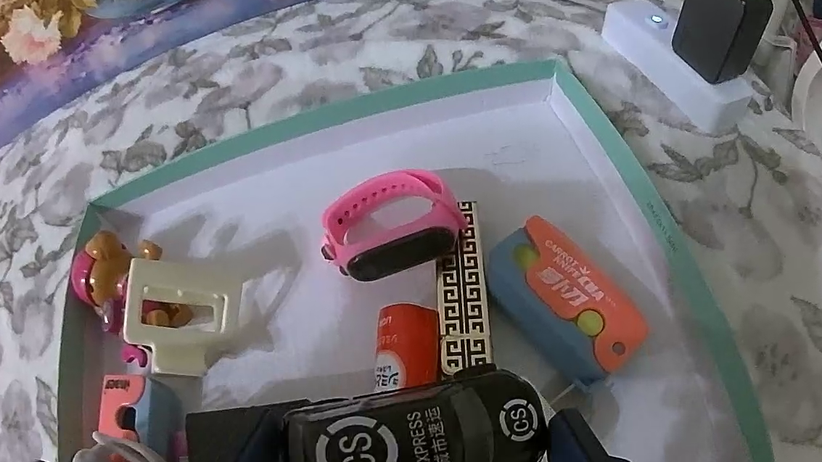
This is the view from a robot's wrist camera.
Please say whether the watch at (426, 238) is too wide for gripper fingers that open to 140 mm. True or false?
=> False
In the image, going from the black adapter to the watch, is the direction up or down?
=> down
To get the watch over to the black adapter, would it have to go right or left in the image?
=> right
